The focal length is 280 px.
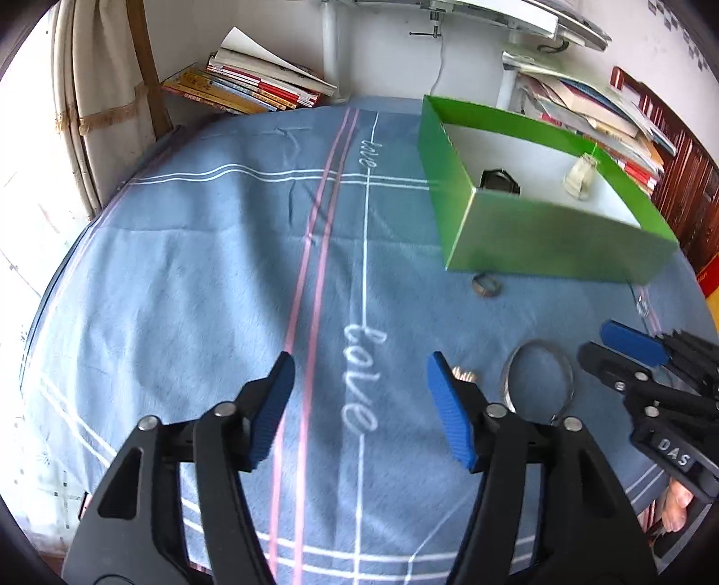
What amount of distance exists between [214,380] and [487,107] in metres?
0.38

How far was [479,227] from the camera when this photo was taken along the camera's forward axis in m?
0.16

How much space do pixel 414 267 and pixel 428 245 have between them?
2.6 cm

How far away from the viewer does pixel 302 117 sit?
362 millimetres

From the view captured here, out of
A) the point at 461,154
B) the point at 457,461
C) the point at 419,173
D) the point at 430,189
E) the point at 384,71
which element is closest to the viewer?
the point at 457,461

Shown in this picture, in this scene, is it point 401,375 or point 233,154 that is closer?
point 401,375

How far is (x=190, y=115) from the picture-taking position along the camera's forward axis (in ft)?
1.30

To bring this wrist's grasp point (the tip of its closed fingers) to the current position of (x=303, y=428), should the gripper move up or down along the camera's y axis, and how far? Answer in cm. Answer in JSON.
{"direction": "down", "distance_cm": 4.3}

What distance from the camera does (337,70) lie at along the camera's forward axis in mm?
403

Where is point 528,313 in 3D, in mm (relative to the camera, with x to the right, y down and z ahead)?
(125, 20, 176)

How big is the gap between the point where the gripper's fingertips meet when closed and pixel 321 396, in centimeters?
3.7

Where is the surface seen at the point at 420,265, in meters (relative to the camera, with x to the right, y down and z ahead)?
(0.045, -0.015, 0.202)

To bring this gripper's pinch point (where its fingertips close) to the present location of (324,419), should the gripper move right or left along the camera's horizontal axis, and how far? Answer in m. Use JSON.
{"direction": "left", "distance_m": 0.019}

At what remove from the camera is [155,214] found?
24.8 centimetres

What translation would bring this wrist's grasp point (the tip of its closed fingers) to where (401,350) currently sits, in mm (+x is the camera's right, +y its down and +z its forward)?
(26, 4, 32)

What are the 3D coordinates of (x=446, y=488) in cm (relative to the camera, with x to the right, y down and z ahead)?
(4.6, 10.8, 11.4)

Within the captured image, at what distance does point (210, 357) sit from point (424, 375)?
0.444 ft

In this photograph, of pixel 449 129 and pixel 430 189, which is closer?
pixel 430 189

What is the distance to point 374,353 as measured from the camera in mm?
161

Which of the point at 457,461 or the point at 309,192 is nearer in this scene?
the point at 457,461

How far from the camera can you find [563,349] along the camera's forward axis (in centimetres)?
15.8

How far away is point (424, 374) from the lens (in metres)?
0.15

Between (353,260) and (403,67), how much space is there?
1.629 ft

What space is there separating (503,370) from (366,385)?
8.8cm

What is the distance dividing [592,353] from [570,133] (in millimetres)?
316

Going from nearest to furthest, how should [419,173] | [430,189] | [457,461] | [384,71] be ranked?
[457,461]
[430,189]
[419,173]
[384,71]

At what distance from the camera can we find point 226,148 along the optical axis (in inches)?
12.62
